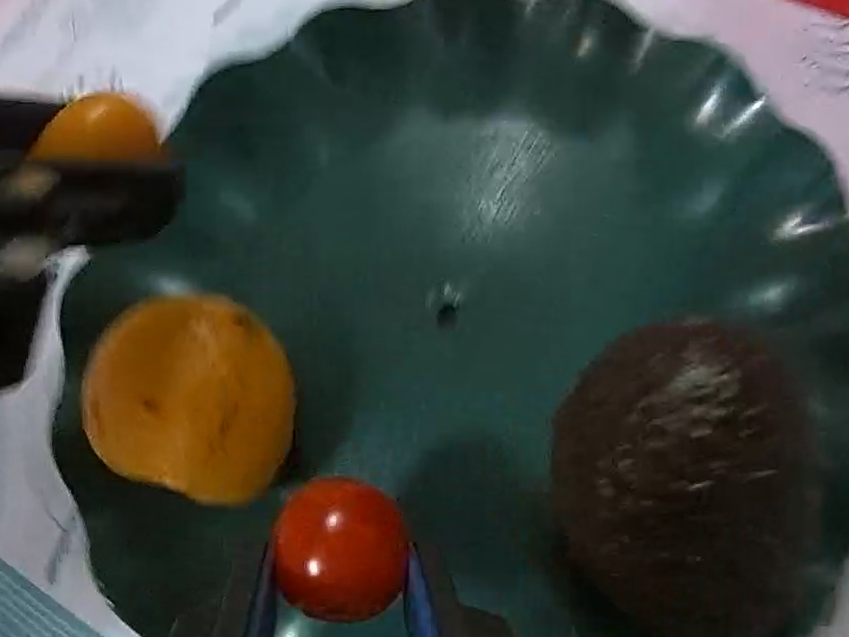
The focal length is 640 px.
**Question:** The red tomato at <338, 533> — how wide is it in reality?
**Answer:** approx. 1.0 inches

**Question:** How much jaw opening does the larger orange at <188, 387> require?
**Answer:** approx. 2.1 inches

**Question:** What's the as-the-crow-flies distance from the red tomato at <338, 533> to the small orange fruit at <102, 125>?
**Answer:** approx. 4.0 inches

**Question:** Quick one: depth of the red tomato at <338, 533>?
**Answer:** approx. 4.2 inches

